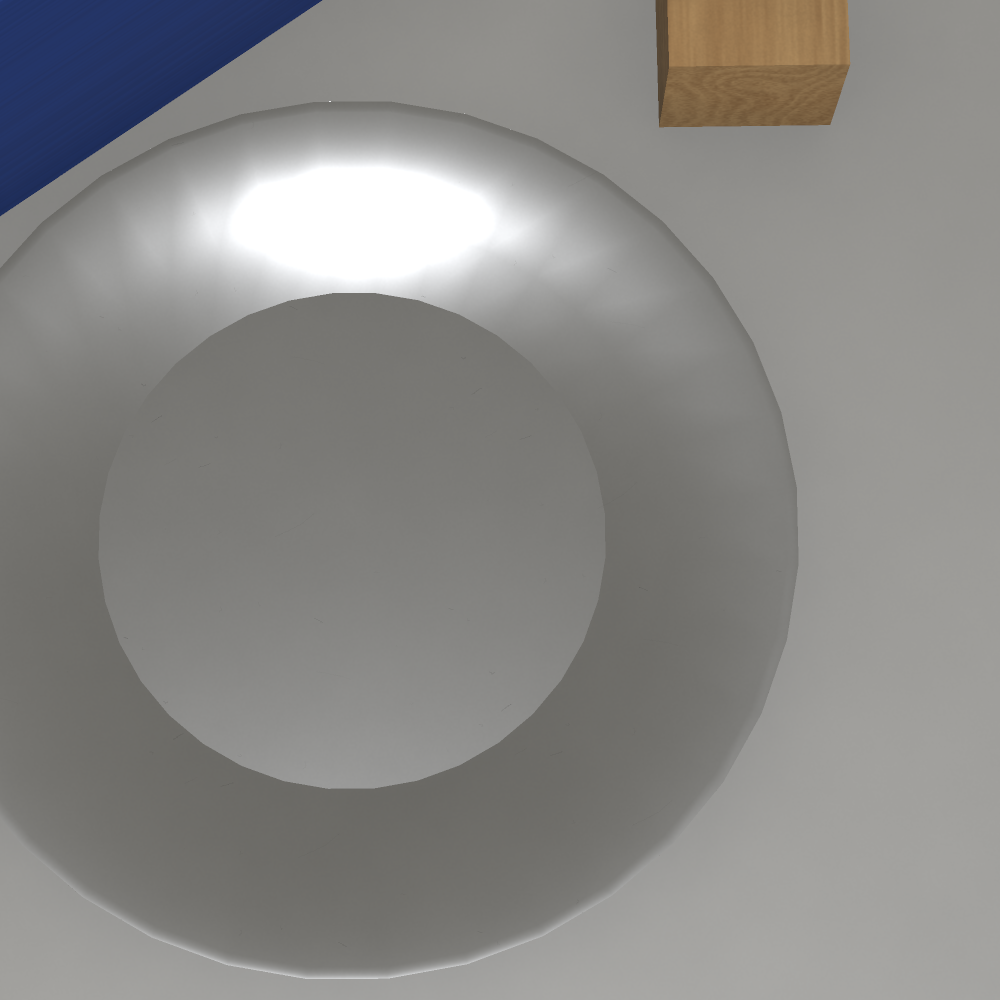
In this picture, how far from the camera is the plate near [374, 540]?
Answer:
From the lens, the plate near [374, 540] is about 79.1 centimetres away.
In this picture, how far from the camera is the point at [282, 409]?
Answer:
From the lens, the point at [282, 409] is about 79.9 centimetres away.
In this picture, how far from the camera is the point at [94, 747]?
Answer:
From the lens, the point at [94, 747] is about 77.2 centimetres away.
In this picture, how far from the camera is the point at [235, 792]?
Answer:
From the lens, the point at [235, 792] is about 77.4 centimetres away.
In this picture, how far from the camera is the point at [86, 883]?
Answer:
From the lens, the point at [86, 883] is about 75.9 centimetres away.
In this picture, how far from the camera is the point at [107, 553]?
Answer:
From the lens, the point at [107, 553] is about 79.0 centimetres away.
